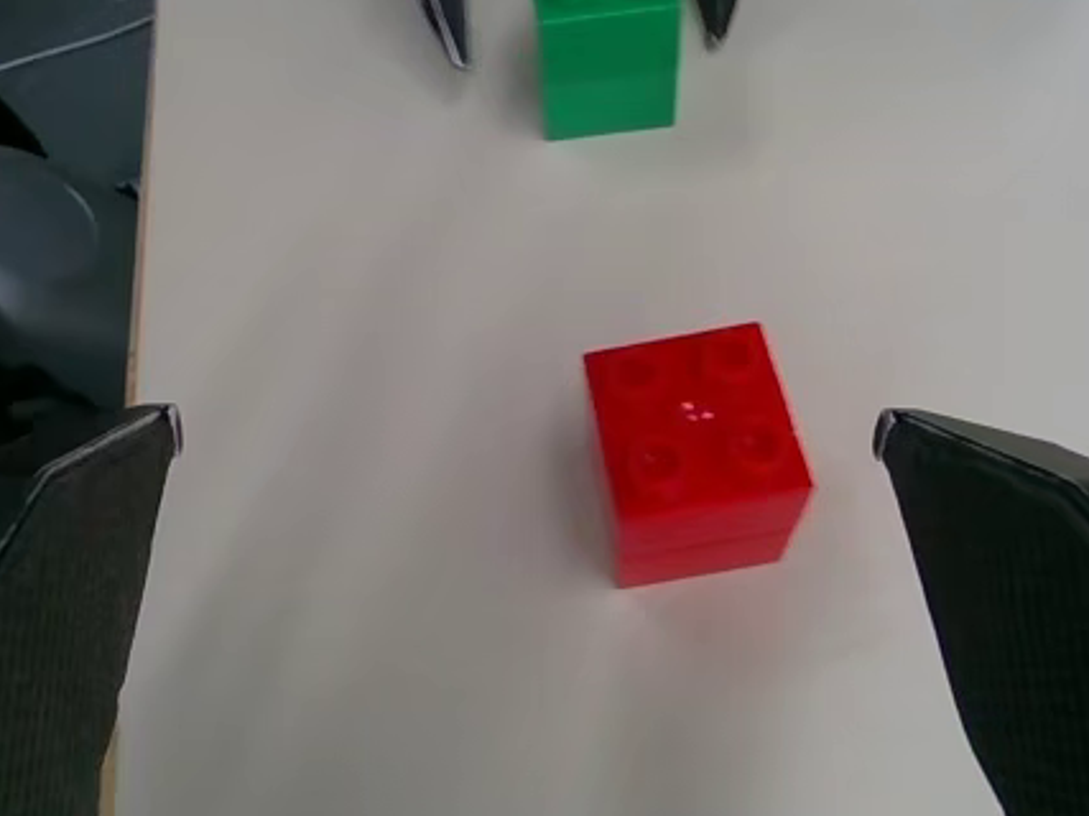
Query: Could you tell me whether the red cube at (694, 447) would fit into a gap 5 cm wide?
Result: Yep.
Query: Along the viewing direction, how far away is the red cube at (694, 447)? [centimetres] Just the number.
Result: 15.8
